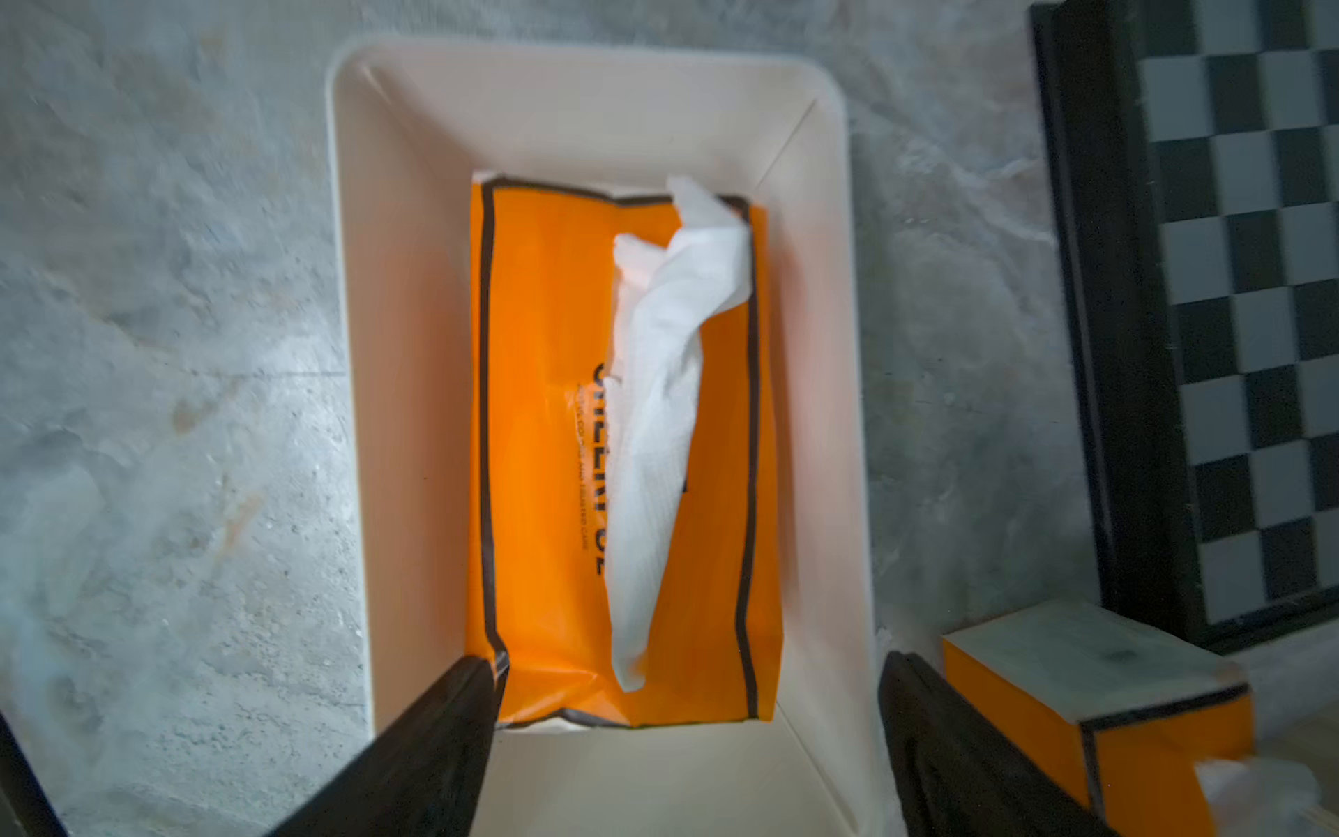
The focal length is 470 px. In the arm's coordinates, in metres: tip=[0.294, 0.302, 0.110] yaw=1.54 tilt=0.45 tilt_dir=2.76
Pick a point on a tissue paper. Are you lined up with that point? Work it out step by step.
Tissue paper: pixel (549, 434)
Going straight down, the gripper lands at: (658, 590)
Offset right in the image ~ -0.033 m
Offset up in the image ~ 0.042 m
Image right, in the arm's axes = (cos(yaw), sin(yaw)) = (cos(1.54), sin(1.54)) = (0.031, 1.000)
Image up, in the arm's axes = (-sin(yaw), cos(yaw)) = (-1.000, 0.031)
Move = offset right * image right + offset up * image up = -0.033 * (0.031, 1.000) + 0.042 * (-1.000, 0.031) = (-0.043, -0.032) m
Target = tip + move = (0.294, 0.302) + (-0.043, -0.032) = (0.251, 0.270) m
Length of the move = sqrt((-0.043)**2 + (-0.032)**2) = 0.054 m
Lined up (within 0.02 m)? 0.054 >= 0.02, so no
